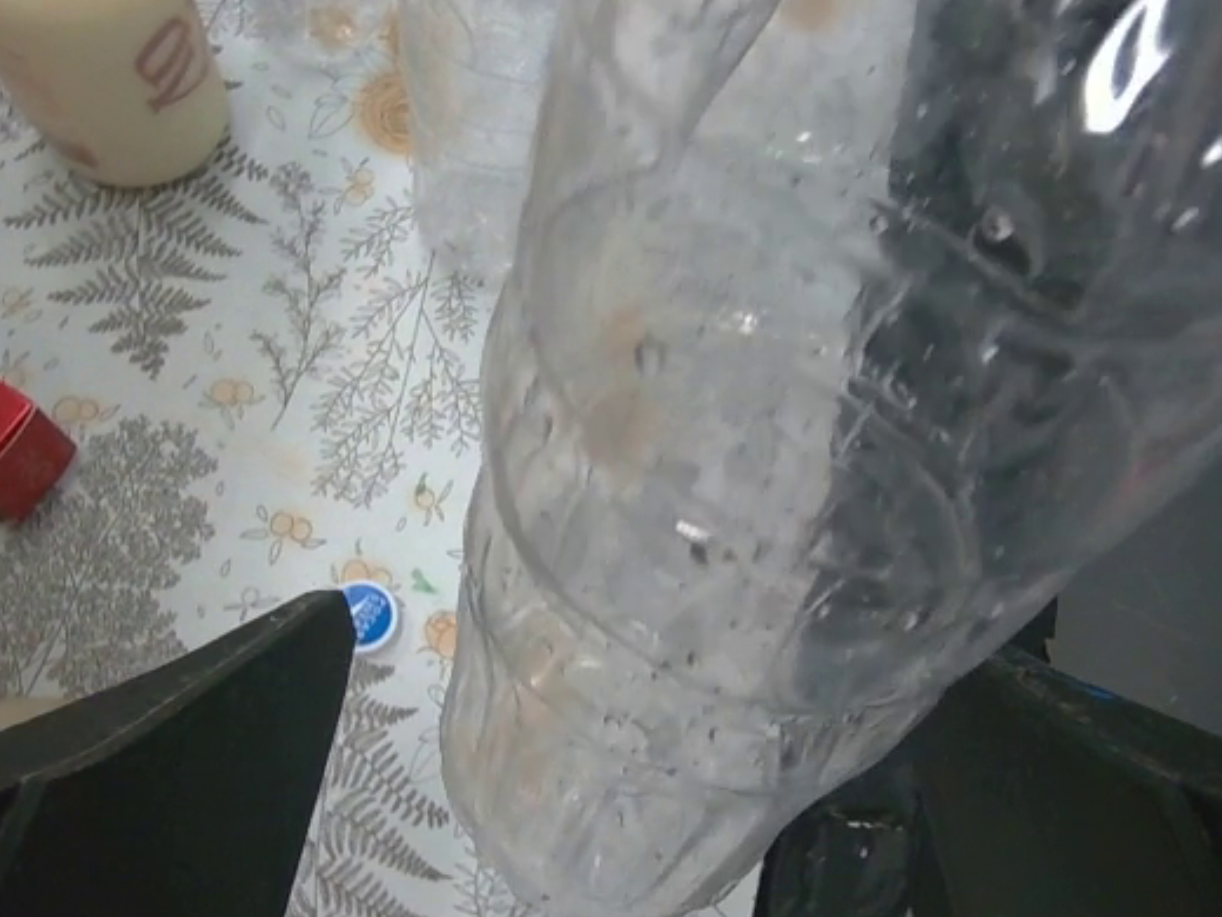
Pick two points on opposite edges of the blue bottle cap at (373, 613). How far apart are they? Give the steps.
Actual size ≈ 2.6 cm
Edge pixels: (366, 581), (381, 645)
Size in the image = √((381 - 366)² + (645 - 581)²) = 66 px
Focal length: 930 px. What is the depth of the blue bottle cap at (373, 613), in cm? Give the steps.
Distance from the camera = focal length × actual size / size in the image = 930 × 2.6 / 66 = 36.6 cm
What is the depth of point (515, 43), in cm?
26.5
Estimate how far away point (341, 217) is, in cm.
40.7
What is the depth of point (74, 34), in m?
0.29
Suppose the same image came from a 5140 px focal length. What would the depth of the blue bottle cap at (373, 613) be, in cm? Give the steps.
Distance from the camera = focal length × actual size / size in the image = 5140 × 2.6 / 66 = 202.5 cm
